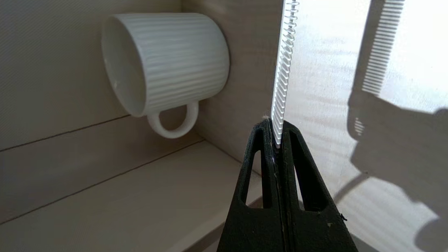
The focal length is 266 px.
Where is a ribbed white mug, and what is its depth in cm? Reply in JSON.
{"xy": [165, 64], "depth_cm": 22.6}
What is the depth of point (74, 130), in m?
0.277
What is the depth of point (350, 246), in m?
0.073
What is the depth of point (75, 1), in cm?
23.4
